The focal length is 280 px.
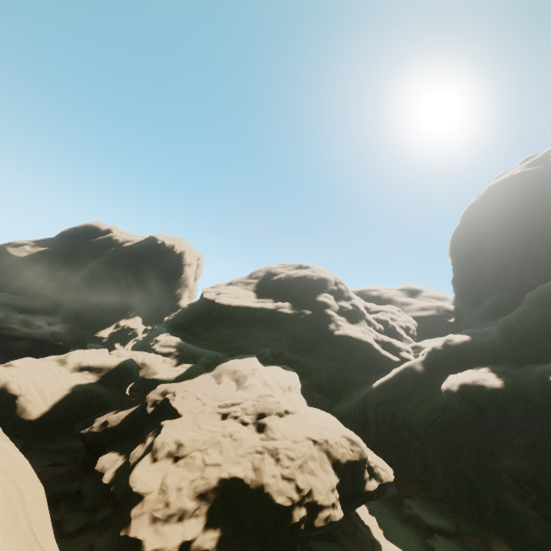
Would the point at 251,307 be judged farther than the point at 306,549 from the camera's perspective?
Yes

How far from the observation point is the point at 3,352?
41250 mm

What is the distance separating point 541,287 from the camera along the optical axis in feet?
103

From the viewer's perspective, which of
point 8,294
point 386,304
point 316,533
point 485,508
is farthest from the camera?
point 386,304

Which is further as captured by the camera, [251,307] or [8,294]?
[8,294]

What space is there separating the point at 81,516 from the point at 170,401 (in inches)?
268

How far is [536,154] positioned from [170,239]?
8084 cm

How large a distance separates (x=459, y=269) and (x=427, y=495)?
169 ft

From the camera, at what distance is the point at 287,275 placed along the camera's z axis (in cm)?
4219

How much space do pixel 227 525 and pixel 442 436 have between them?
2217cm

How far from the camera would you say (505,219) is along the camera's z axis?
48.9 meters

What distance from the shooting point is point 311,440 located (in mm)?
17094

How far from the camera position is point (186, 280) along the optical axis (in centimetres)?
7094

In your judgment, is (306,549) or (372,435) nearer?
(306,549)

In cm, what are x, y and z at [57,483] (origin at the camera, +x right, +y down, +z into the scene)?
(-1358, 1294, 1714)

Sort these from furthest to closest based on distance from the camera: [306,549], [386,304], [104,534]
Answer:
[386,304]
[306,549]
[104,534]

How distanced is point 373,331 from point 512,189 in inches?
1436

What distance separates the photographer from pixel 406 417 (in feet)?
96.6

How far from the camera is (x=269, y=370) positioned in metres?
27.5

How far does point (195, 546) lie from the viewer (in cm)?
1167

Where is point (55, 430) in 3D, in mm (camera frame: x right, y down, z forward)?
(-20522, 14418, 25703)

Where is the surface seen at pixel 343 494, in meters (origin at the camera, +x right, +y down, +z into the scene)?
(4.15, 13.46, 16.92)

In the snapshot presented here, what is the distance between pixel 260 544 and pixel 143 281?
56205 mm
